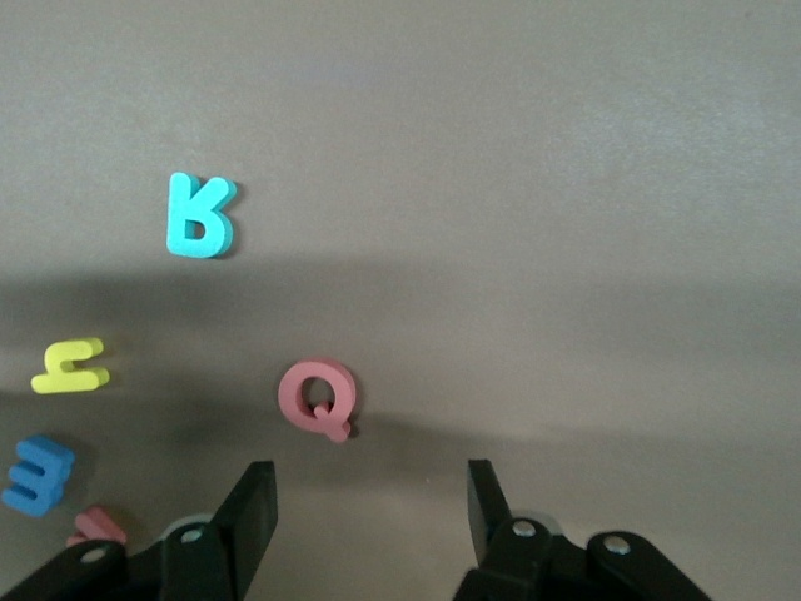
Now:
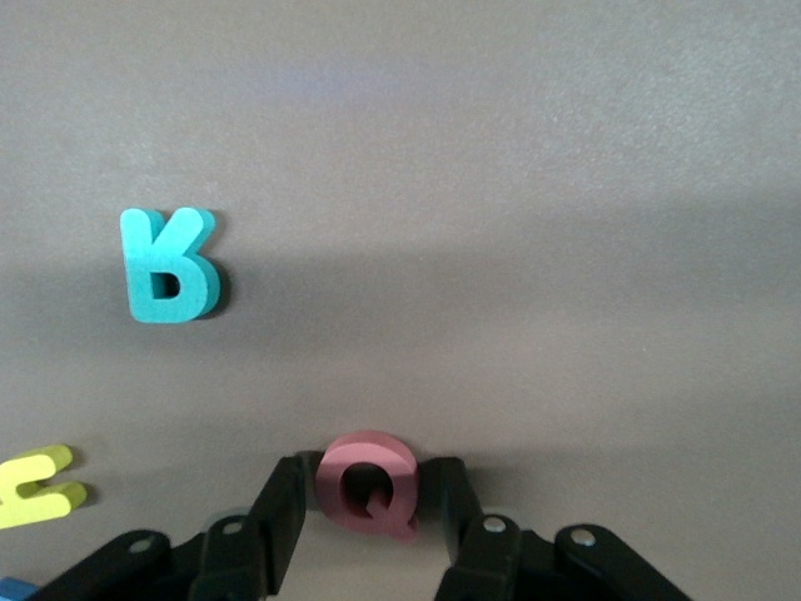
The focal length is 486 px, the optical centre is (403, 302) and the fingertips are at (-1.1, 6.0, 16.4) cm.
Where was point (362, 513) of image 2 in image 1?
[309, 414]
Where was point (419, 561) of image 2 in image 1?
[348, 454]
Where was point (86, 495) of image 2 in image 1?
[110, 378]
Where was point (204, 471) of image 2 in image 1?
[200, 372]
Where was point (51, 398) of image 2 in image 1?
[96, 302]
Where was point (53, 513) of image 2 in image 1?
[84, 387]
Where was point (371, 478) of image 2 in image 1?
[320, 390]
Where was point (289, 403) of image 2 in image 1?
[270, 330]
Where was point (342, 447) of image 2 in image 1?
[302, 364]
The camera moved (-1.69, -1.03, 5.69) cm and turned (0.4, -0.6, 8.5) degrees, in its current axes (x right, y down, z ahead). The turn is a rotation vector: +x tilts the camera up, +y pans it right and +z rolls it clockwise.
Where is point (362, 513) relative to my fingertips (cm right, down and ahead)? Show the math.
Same point in image 1: (309, 414)
Lens distortion: small
Without the rotation = (309, 414) rotated by (-0.4, 0.6, -8.5) degrees = (332, 430)
Parallax in y = 430 - 513 = -83 px
Pixels from centre = 430 - 302 = 128 px
Depth = (focal length × move down - pixels from centre × move ahead) / parallax = (486 × (-1.03) - 128 × 5.69) / (-83) = (-500.58 - 728.32) / (-83) = -1228.9 / (-83) = 14.8 cm
Right of the camera = (x - centre x) × depth / focal length = (362 - 403) × 14.8 / 486 = -1.2 cm
Down from the camera = (y - centre y) × depth / focal length = (513 - 302) × 14.8 / 486 = 6.4 cm
Offset = (right, down, depth) - fingertips = (-1.2, 6.4, 14.8) - (-1.1, 6.0, 16.4) = (-0.1, 0.4, -1.6) cm
Between the fingers? yes
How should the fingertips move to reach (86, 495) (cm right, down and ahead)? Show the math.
Same point in image 1: (110, 378)
Lens distortion: small
Without the rotation = (110, 378) rotated by (-0.4, 0.6, -8.5) degrees = (131, 423)
Parallax in y = 423 - 495 = -72 px
Pixels from centre = 423 - 302 = 121 px
Depth = (focal length × move down - pixels from centre × move ahead) / parallax = (486 × (-1.03) - 121 × 5.69) / (-72) = (-500.58 - 688.49) / (-72) = -1189.07 / (-72) = 16.5 cm
Right of the camera = (x - centre x) × depth / focal length = (86 - 403) × 16.5 / 486 = -10.8 cm
Down from the camera = (y - centre y) × depth / focal length = (495 - 302) × 16.5 / 486 = 6.6 cm
Offset = (right, down, depth) - fingertips = (-10.8, 6.6, 16.5) - (-1.1, 6.0, 16.4) = (-9.7, 0.6, 0.1) cm
Between the fingers? no
